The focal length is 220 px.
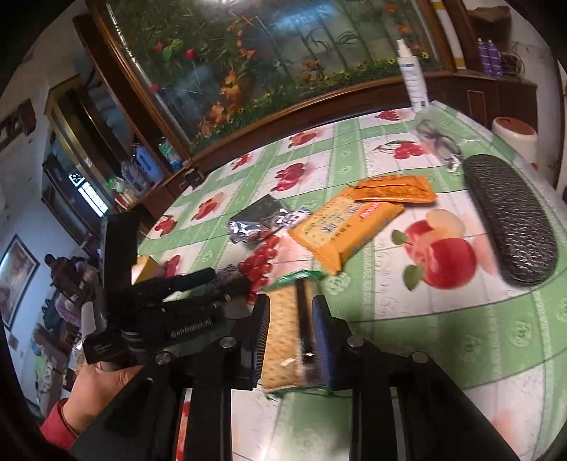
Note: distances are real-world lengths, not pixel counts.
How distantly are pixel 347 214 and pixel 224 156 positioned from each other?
1.333 metres

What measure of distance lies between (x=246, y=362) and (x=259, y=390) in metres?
0.105

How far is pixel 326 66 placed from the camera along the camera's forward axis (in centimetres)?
88.4

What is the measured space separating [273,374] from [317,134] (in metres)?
0.494

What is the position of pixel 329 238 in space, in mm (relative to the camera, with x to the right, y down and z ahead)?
(38, -6, 203)

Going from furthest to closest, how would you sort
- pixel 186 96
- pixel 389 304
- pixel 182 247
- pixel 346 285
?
pixel 186 96, pixel 182 247, pixel 346 285, pixel 389 304

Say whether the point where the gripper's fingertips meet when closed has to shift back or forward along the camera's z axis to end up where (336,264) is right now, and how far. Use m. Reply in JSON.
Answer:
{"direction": "forward", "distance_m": 0.057}

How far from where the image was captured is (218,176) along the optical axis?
1.964 ft

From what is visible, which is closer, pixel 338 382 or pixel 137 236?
pixel 338 382

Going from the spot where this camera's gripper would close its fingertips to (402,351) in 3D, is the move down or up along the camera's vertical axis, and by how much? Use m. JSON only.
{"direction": "down", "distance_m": 0.037}

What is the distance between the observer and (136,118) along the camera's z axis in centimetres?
116.6

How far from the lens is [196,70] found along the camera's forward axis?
0.940 meters

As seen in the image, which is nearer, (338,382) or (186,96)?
(338,382)

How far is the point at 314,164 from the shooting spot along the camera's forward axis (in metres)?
0.368

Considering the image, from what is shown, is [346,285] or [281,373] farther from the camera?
[346,285]

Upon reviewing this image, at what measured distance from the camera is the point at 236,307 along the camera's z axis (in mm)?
187

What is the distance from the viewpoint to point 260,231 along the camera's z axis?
260 mm

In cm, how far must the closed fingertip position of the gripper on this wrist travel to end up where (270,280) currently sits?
9.8

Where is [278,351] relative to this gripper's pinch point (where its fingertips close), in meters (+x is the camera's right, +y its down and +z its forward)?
(-0.009, 0.042, 0.016)

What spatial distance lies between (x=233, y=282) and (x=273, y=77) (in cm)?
125.3

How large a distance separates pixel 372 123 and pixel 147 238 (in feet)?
2.109

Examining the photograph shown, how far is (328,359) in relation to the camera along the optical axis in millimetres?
69

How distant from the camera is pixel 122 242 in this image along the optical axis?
11.8 centimetres

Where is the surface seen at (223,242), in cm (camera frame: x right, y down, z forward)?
(-10.1, -0.2, 32.2)

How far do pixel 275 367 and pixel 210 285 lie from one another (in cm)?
15.6

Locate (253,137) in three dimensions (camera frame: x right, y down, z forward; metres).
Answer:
(-0.216, -0.646, 1.192)

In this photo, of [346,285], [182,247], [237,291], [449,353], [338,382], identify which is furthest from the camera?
[182,247]
